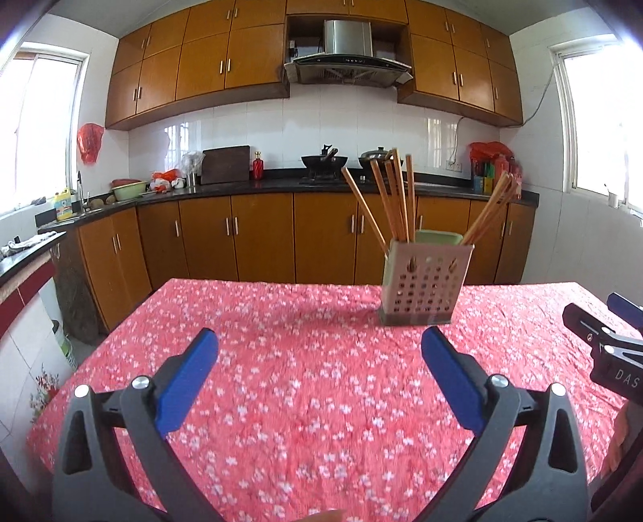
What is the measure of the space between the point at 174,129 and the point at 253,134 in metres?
0.794

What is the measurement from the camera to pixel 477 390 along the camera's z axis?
2.39 inches

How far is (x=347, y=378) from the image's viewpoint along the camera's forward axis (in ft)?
0.934

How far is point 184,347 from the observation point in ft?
1.037

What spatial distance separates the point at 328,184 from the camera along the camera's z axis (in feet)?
4.747

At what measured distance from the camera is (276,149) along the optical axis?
1835mm

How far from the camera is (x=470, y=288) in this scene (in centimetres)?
50.0

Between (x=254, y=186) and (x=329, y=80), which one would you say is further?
(x=329, y=80)

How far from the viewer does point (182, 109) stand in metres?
1.529

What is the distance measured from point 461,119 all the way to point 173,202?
2.480m

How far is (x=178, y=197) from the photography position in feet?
4.555

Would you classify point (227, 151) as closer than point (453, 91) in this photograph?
No

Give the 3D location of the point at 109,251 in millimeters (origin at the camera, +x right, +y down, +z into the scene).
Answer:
(-1320, -67, 1128)

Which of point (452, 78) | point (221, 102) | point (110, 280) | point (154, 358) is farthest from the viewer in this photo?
point (221, 102)

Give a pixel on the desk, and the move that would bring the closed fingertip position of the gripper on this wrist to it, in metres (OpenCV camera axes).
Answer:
[281, 361], offset (-0.051, 0.099, 0.179)

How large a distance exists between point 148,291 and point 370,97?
237.6 cm

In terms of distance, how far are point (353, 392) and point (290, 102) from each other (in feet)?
6.767

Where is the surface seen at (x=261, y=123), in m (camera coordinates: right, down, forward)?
(-0.480, -1.138, 1.752)
